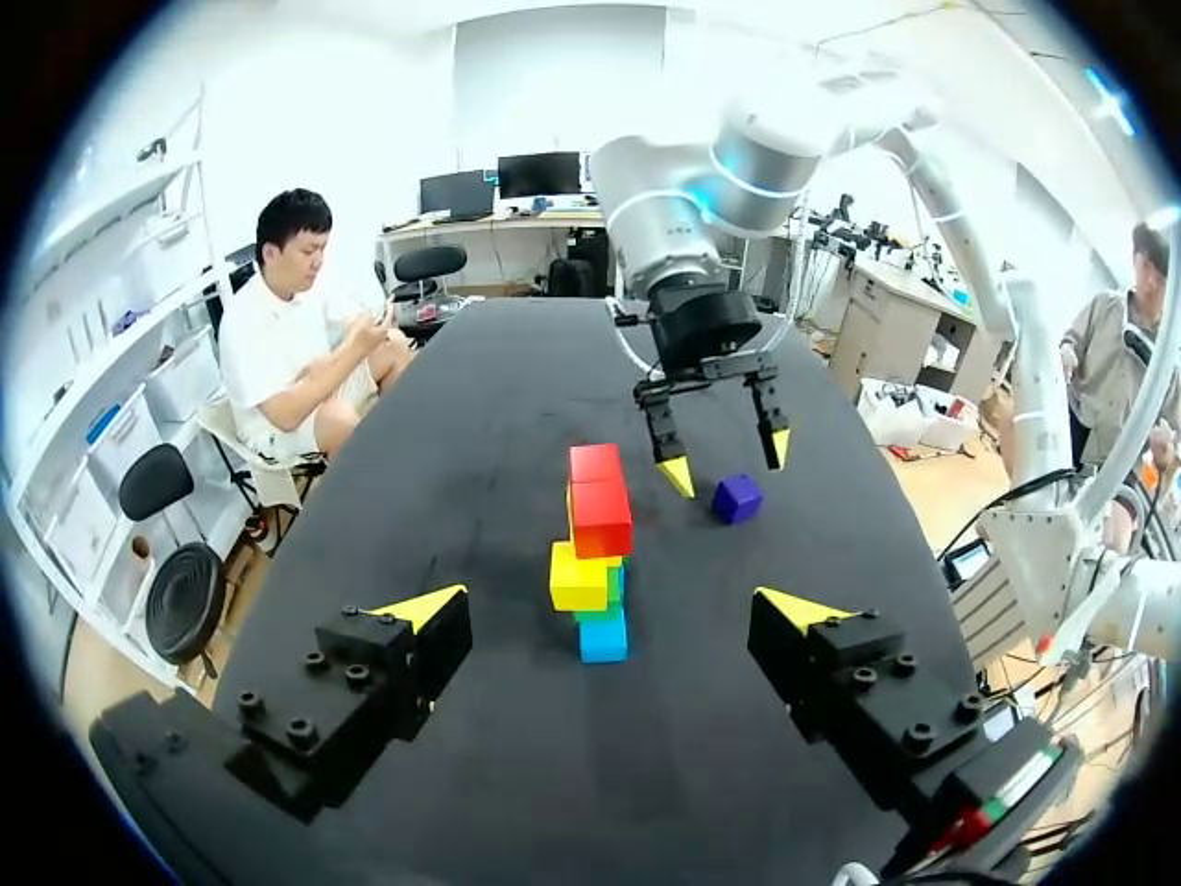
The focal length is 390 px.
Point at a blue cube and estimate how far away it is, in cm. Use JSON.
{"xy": [604, 635], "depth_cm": 23.2}
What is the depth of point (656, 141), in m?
0.305
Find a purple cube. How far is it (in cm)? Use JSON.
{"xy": [740, 497], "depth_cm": 32.7}
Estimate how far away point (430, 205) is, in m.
2.492
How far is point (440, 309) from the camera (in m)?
1.370
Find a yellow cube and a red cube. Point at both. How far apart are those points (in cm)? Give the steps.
Yellow cube: at (576, 580), depth ~ 20.2 cm
Red cube: at (600, 508), depth ~ 20.0 cm
Gap across the image ~ 4.2 cm
Depth gap = 20.2 - 20.0 = 0.2 cm
Total distance = sqrt(gap across the image**2 + depth gap**2) = sqrt(4.2**2 + 0.2**2) = 4.2 cm
